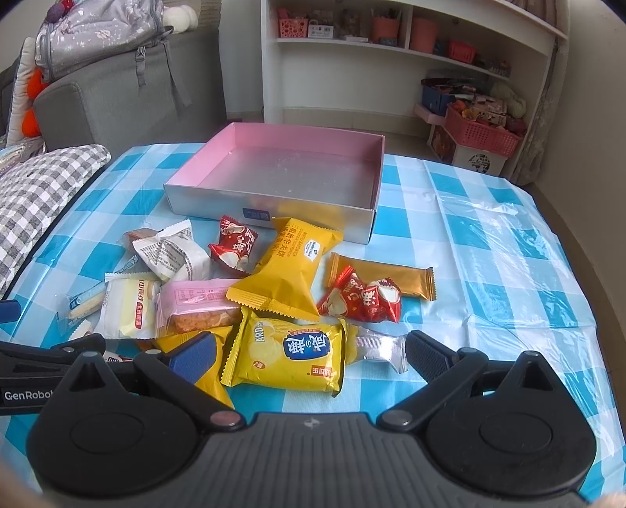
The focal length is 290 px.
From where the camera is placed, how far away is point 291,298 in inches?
8.91

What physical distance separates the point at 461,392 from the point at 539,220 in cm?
47.5

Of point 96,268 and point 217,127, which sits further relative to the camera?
point 217,127

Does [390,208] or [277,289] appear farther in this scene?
[390,208]

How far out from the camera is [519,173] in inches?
35.95

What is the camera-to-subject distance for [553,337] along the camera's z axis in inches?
9.04

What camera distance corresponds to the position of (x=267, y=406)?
0.649 feet

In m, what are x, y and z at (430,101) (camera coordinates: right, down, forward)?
(0.524, -0.713, 1.038)

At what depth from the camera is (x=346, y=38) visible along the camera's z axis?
0.834 metres

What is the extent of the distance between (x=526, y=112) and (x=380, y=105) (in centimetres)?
67.8

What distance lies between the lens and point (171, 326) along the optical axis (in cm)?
20.1

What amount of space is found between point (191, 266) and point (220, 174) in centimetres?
21.8

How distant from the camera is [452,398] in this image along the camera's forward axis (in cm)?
6.3

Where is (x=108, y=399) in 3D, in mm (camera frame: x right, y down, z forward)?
(-49, 33, 53)

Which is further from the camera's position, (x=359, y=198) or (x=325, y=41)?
(x=325, y=41)

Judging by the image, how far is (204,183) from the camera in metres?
0.392

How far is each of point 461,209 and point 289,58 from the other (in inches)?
43.06

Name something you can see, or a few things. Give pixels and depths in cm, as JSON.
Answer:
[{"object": "big yellow packet", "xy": [286, 273], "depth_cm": 22.4}, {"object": "yellow chip bag", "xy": [289, 356], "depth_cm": 20.1}, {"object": "pink packet", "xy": [195, 301], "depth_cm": 21.4}, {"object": "pink basket", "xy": [481, 131], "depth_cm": 83.7}, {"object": "silver wrapper", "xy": [381, 348], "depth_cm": 21.4}]
